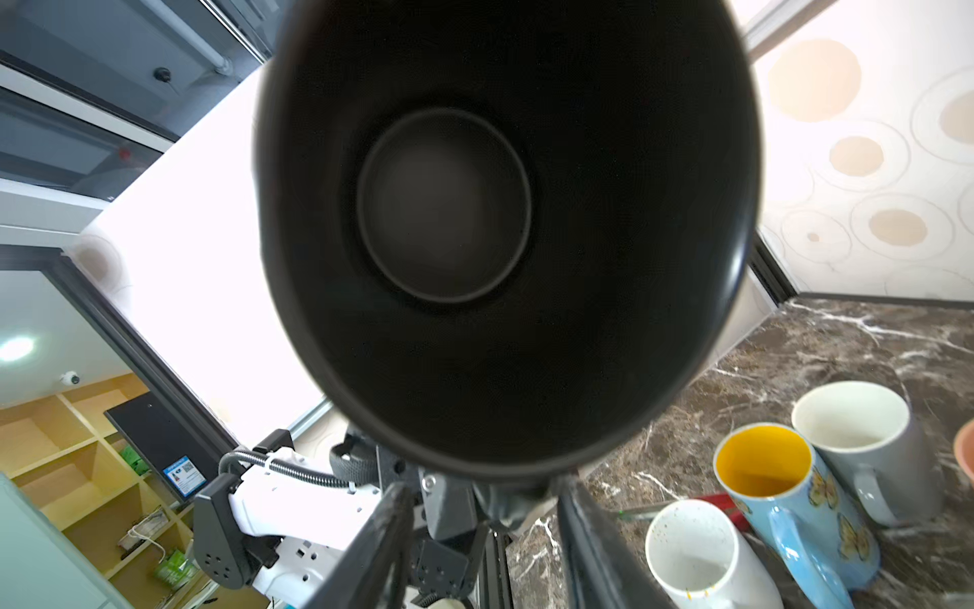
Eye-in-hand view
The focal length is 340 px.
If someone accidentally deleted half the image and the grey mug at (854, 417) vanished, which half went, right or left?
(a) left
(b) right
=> b
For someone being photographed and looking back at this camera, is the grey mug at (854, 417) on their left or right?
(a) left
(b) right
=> a
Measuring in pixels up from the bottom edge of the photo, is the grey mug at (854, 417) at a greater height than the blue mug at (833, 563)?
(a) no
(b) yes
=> b
